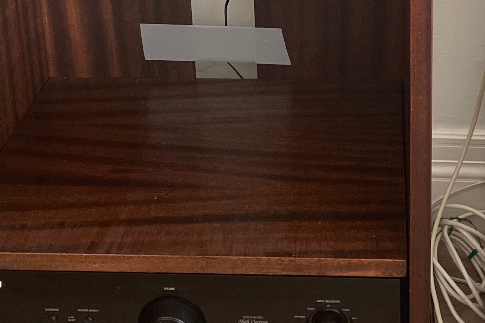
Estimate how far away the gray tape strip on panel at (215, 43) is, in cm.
132.7
